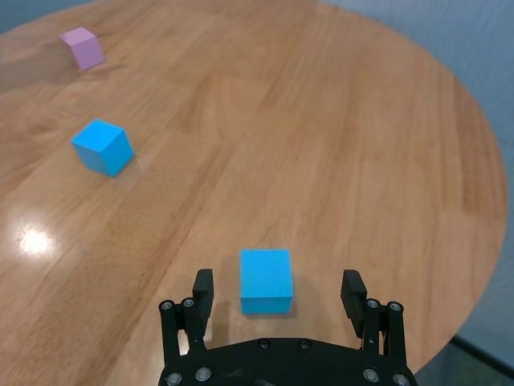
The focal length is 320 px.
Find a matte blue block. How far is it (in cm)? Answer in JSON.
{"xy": [102, 146], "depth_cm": 24.7}
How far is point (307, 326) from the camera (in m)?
0.197
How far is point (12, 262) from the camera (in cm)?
21.9
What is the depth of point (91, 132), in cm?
25.6
